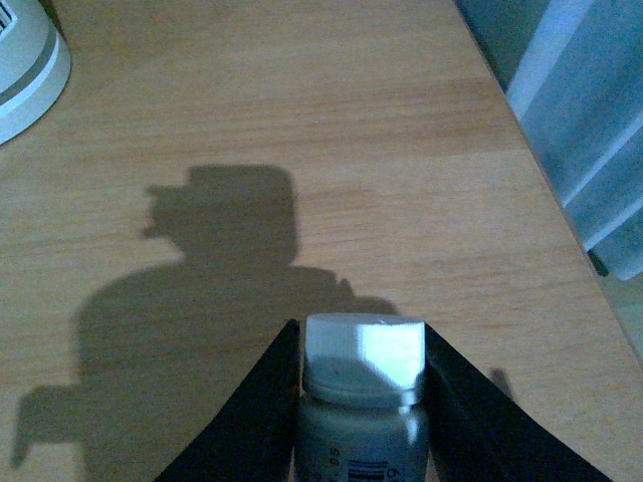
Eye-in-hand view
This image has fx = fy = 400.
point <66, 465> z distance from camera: 13 centimeters
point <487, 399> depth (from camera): 7 centimeters
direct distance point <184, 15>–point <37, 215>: 16 centimeters
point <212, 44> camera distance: 24 centimeters
